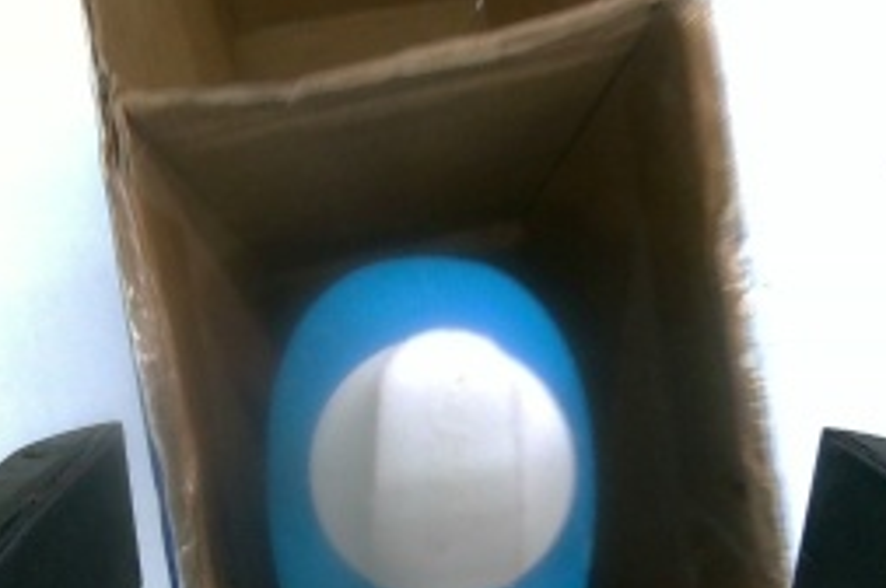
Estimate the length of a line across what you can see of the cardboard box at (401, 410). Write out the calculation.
Physical size ~ 9.5 cm
Edges: (157, 447), (743, 360)
Size in the image = sqrt((743 - 157)**2 + (447 - 360)**2) = 592 px
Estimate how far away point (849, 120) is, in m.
0.285
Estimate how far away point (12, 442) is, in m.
0.291
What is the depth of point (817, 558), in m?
0.092
